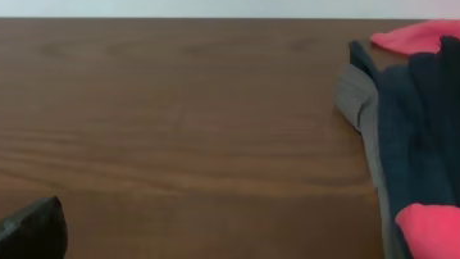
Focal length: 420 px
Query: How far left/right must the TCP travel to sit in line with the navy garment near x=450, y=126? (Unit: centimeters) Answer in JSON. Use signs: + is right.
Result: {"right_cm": 15.7}
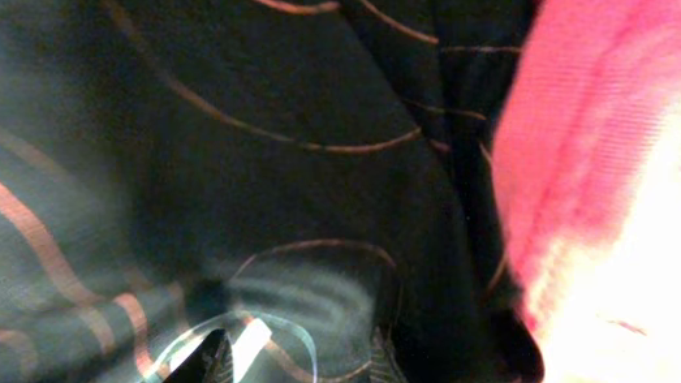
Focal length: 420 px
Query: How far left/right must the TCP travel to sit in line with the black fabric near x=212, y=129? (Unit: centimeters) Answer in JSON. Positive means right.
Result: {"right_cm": -1.6}
